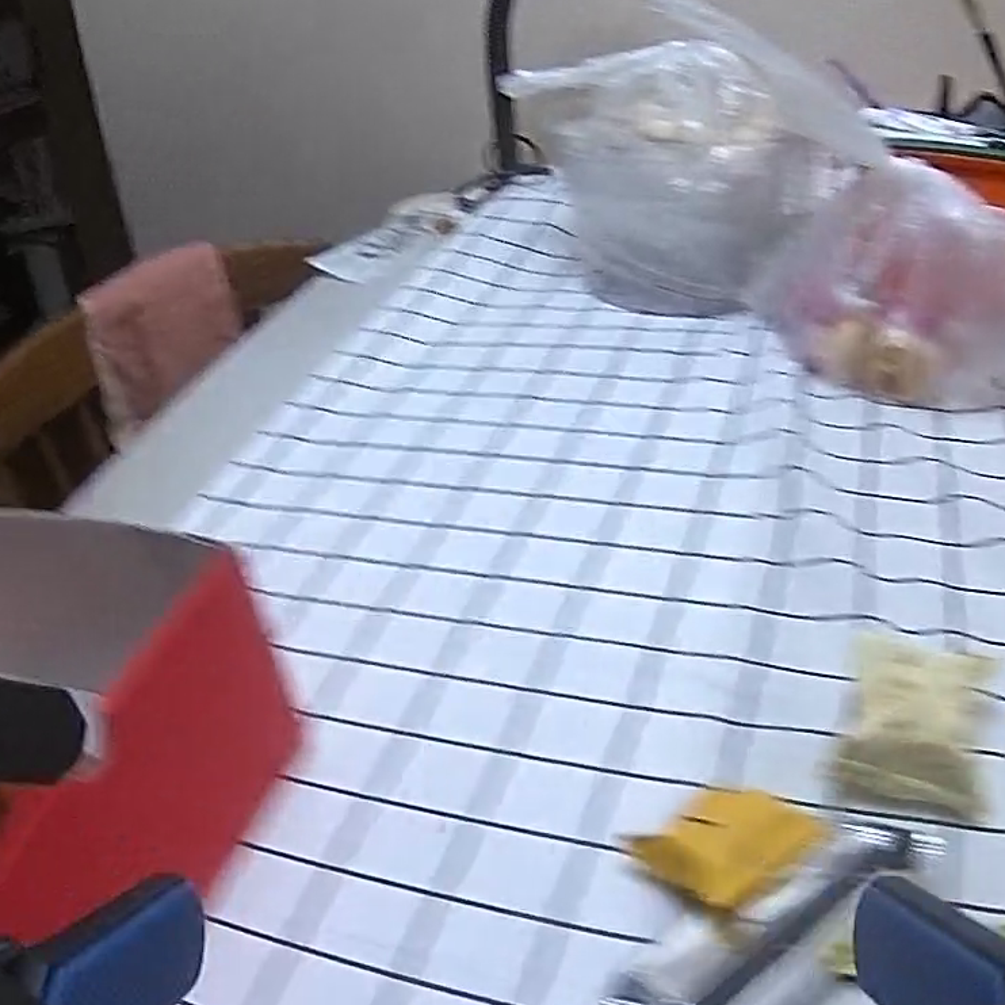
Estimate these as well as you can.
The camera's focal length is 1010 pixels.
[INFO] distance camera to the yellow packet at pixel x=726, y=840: 34.7 centimeters
